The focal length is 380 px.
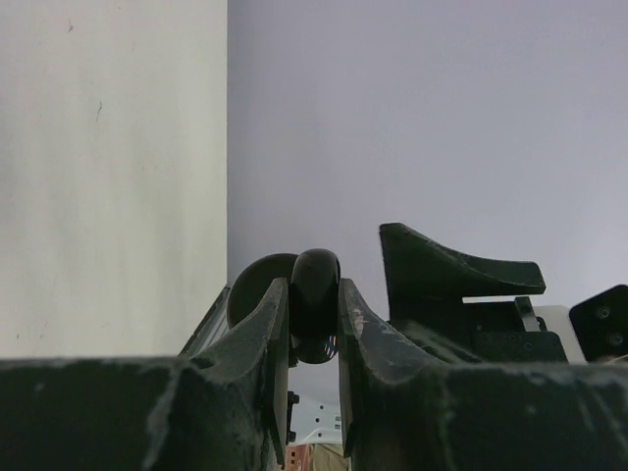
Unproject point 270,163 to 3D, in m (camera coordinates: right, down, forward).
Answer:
(-0.095, -0.136, 0.732)

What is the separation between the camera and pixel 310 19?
65.8cm

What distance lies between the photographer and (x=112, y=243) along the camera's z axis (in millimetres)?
328

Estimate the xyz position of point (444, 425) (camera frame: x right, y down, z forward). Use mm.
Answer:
(10, 16, 32)

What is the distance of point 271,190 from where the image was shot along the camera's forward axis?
0.75 m

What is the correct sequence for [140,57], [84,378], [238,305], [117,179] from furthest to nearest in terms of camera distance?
[140,57] > [117,179] > [238,305] > [84,378]

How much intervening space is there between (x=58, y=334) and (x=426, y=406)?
309 mm

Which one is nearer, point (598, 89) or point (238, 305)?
point (238, 305)

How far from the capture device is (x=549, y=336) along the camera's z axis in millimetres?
228

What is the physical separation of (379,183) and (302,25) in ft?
1.02

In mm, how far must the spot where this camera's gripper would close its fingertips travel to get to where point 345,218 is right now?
606

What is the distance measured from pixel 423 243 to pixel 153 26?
0.34 m

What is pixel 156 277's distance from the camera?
0.42m

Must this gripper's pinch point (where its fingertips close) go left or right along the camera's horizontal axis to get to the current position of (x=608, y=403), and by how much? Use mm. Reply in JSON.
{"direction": "right", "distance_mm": 27}

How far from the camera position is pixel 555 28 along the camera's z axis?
0.64 metres

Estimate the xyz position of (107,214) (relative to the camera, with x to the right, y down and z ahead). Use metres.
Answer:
(-0.178, -0.017, 0.318)

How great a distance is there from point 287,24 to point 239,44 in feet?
0.30

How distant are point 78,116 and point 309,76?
48.4 cm

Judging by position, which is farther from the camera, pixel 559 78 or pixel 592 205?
pixel 592 205

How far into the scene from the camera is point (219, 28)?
0.57 metres

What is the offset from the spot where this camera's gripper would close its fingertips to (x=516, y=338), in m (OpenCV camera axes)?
(0.121, 0.043, 0.081)

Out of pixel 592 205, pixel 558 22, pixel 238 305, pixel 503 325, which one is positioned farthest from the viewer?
pixel 592 205

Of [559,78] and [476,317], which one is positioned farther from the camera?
[559,78]

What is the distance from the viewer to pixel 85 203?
28.8cm

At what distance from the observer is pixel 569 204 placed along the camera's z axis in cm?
71.2

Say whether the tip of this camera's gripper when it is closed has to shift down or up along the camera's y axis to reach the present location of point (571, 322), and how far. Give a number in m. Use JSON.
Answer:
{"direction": "down", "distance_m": 0.038}

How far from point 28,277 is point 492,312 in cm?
29.7
